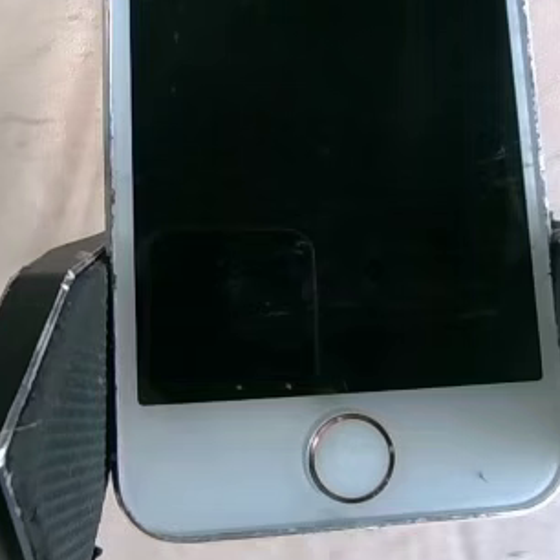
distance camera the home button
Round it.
That's 8 centimetres.

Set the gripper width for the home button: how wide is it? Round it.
Close to 1 centimetre.

